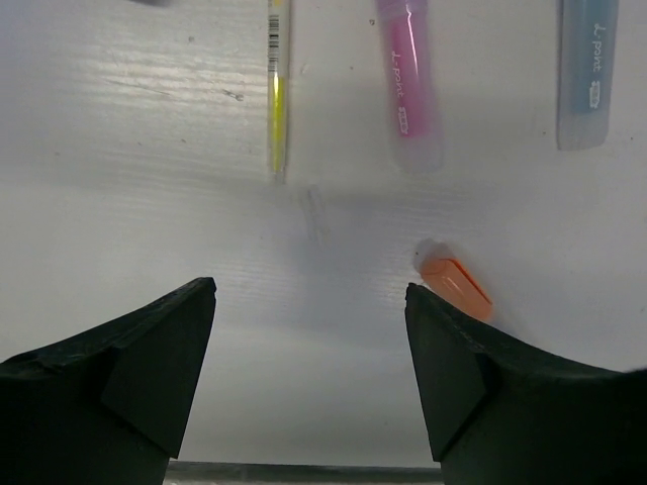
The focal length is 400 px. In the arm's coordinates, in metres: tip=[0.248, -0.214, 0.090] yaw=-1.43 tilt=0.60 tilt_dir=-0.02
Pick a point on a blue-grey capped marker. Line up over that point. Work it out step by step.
Blue-grey capped marker: pixel (588, 71)
Spot straight below the gripper: (298, 236)
Offset right in the picture ≈ 0.142 m
Offset up in the picture ≈ 0.087 m
Picture right, in the arm's axes = (cos(yaw), sin(yaw)) = (cos(-1.43), sin(-1.43)) = (0.140, -0.990)
Picture up, in the arm's axes = (-sin(yaw), cos(yaw)) = (0.990, 0.140)
Move = offset right * picture right + offset up * picture up = 0.142 * (0.140, -0.990) + 0.087 * (0.990, 0.140) = (0.106, -0.128) m
Goal = tip + move = (0.248, -0.214) + (0.106, -0.128) = (0.354, -0.342) m
Length of the move = sqrt(0.106^2 + (-0.128)^2) = 0.166 m
Lined up before the move (within 0.02 m)? 0.166 >= 0.02, so no
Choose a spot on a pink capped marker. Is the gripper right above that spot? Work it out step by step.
Pink capped marker: pixel (409, 81)
Spot straight below the gripper: (298, 236)
Offset right in the picture ≈ 0.053 m
Offset up in the picture ≈ 0.080 m
Picture right, in the arm's axes = (cos(yaw), sin(yaw)) = (cos(-1.43), sin(-1.43)) = (0.140, -0.990)
Picture up, in the arm's axes = (-sin(yaw), cos(yaw)) = (0.990, 0.140)
Move = offset right * picture right + offset up * picture up = 0.053 * (0.140, -0.990) + 0.080 * (0.990, 0.140) = (0.087, -0.041) m
Goal = tip + move = (0.248, -0.214) + (0.087, -0.041) = (0.335, -0.255) m
Length of the move = sqrt(0.087^2 + (-0.041)^2) = 0.096 m
Lined up (within 0.02 m)? 0.096 >= 0.02, so no
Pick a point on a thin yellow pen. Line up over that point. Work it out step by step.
Thin yellow pen: pixel (276, 91)
Spot straight below the gripper: (298, 236)
Offset right in the picture ≈ -0.010 m
Offset up in the picture ≈ 0.076 m
Picture right, in the arm's axes = (cos(yaw), sin(yaw)) = (cos(-1.43), sin(-1.43)) = (0.140, -0.990)
Picture up, in the arm's axes = (-sin(yaw), cos(yaw)) = (0.990, 0.140)
Move = offset right * picture right + offset up * picture up = -0.010 * (0.140, -0.990) + 0.076 * (0.990, 0.140) = (0.074, 0.021) m
Goal = tip + move = (0.248, -0.214) + (0.074, 0.021) = (0.322, -0.193) m
Length of the move = sqrt(0.074^2 + 0.021^2) = 0.077 m
Lined up before the move (within 0.02 m)? 0.077 >= 0.02, so no
